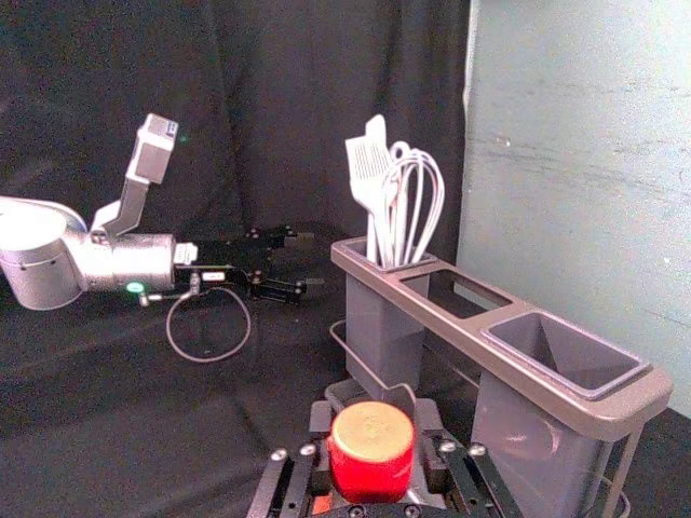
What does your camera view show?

A gripper is at a red object with an orange top, next to a grey holder containing white kitchen utensils, with another robot arm in front of a black curtain.

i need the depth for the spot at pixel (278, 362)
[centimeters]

About 45.4 centimetres.

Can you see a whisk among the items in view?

Yes, there is one.

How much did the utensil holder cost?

I can't tell from the image.

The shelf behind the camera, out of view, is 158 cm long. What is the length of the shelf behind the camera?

158 cm.

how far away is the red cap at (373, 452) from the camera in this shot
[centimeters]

About 11.8 centimetres.

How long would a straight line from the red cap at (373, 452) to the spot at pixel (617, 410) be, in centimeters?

About 11.8 centimetres.

